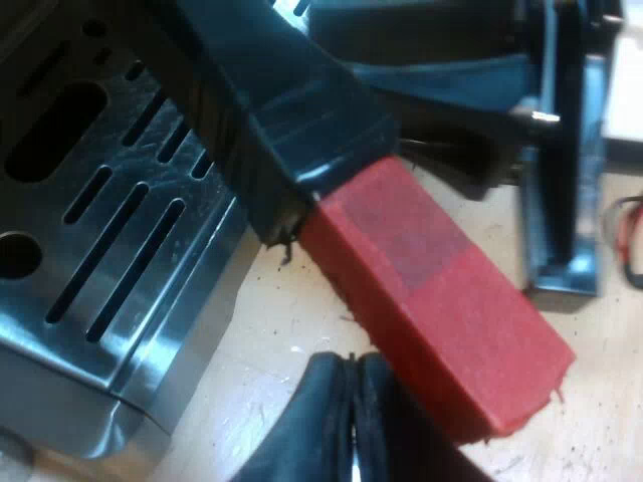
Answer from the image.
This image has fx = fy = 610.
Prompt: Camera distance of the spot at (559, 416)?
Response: Approximately 0.309 metres.

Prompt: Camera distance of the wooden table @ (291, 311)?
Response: Approximately 0.299 metres.

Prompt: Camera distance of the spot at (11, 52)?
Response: Approximately 0.259 metres.

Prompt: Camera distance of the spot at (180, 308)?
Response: Approximately 0.236 metres.

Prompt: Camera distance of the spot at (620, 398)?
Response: Approximately 0.322 metres.

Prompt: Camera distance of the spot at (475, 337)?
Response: Approximately 0.096 metres.

